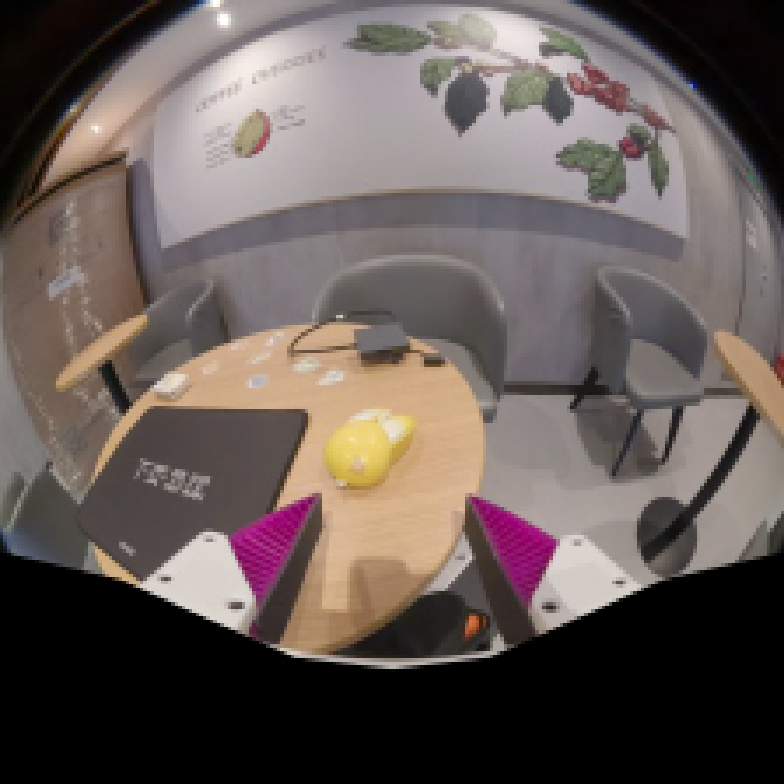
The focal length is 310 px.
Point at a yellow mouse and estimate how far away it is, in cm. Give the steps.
Pixel: (369, 446)
Opposite edges: (348, 423), (390, 465)
Apparent size = sqrt((390 - 348)^2 + (465 - 423)^2) = 59 px
Physical size ≈ 5.6 cm
Distance = focal length * physical size / apparent size = 310 * 5.6 / 59 = 29.4 cm
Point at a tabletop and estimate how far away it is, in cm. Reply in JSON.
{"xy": [351, 526], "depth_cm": 24.2}
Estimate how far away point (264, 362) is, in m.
0.48
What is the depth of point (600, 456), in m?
1.25
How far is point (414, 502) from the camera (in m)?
0.26
